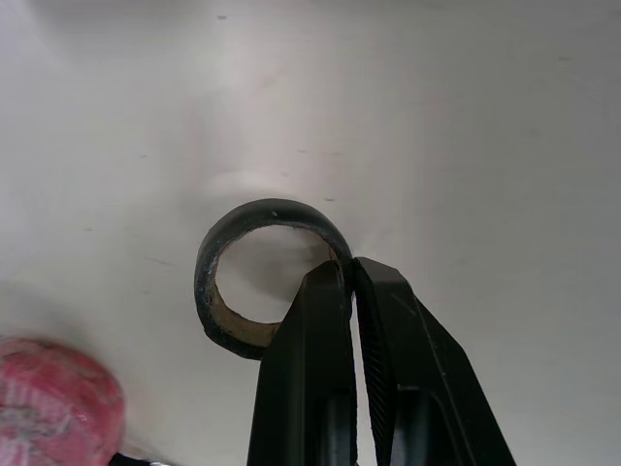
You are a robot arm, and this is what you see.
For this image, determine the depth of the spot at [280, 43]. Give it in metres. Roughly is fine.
approximately 0.09 metres
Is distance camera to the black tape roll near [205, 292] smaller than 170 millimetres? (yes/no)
yes
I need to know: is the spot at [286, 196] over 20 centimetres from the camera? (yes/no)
no
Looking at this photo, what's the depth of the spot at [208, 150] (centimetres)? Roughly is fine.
approximately 10 centimetres
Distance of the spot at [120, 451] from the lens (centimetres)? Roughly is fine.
approximately 15 centimetres
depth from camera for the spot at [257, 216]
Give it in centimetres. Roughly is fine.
approximately 10 centimetres
